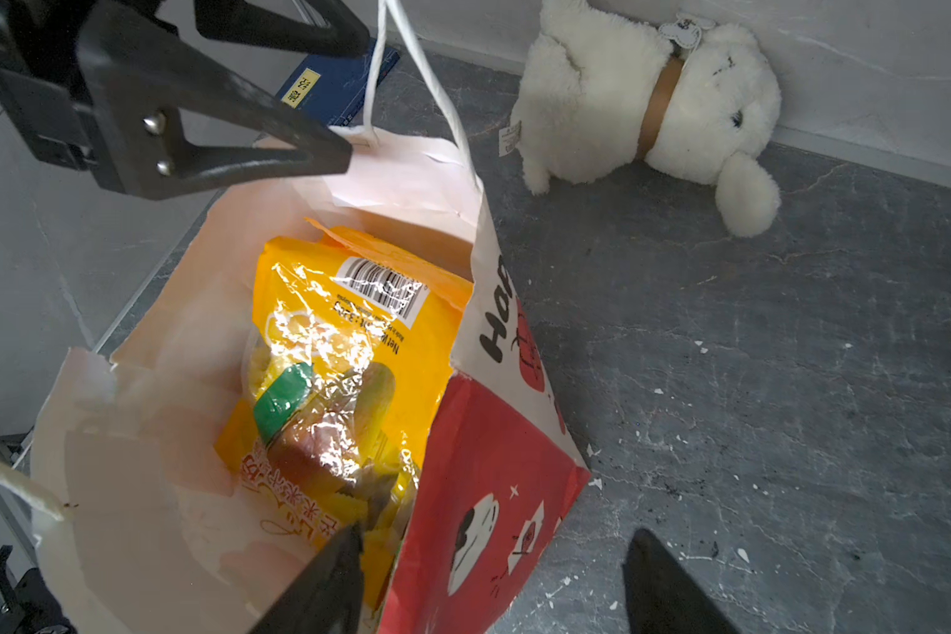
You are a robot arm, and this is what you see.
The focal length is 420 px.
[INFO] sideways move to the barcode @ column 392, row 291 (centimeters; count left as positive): 4.6
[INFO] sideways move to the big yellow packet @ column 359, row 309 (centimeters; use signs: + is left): 6.3
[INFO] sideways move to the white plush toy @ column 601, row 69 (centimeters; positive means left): -9.8
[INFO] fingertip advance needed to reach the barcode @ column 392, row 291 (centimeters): 11.9
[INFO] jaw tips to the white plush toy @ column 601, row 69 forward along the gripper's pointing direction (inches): 13.8
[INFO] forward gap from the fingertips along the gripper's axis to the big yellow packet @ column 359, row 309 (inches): 4.6
